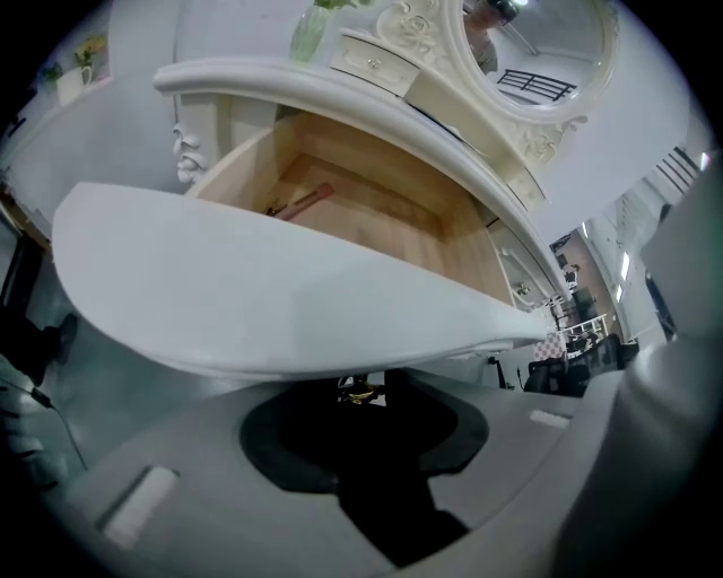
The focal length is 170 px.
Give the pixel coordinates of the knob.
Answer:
(358,392)

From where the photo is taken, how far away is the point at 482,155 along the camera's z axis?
1.205 feet

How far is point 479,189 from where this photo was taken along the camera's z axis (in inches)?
6.68

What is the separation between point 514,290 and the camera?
339 millimetres

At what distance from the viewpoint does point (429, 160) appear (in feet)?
0.495

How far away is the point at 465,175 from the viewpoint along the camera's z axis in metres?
0.158

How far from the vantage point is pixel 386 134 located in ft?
0.414

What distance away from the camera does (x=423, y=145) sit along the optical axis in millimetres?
133

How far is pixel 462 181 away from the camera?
16.6 cm

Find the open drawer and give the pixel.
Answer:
[282,304]
